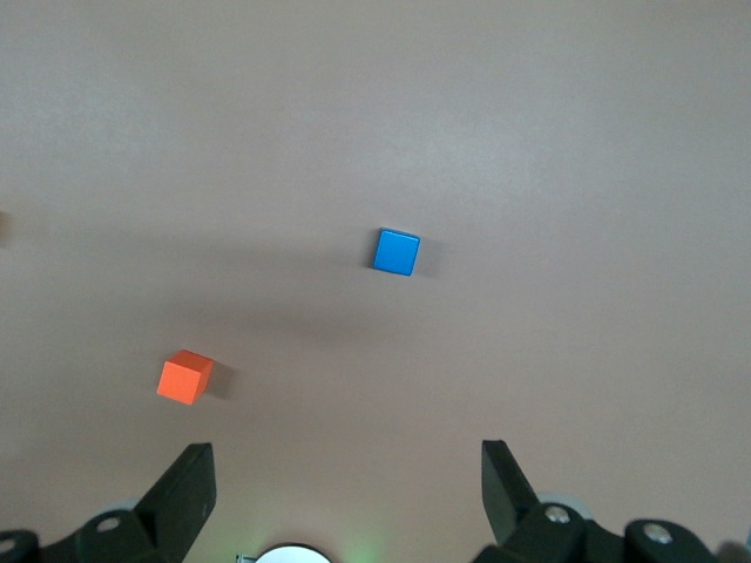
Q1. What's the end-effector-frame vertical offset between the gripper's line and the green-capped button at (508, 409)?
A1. Not in view.

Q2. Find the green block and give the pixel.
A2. Not found.

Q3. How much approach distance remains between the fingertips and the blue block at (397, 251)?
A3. 41.6 centimetres.

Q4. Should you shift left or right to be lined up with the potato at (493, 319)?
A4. Not in the image.

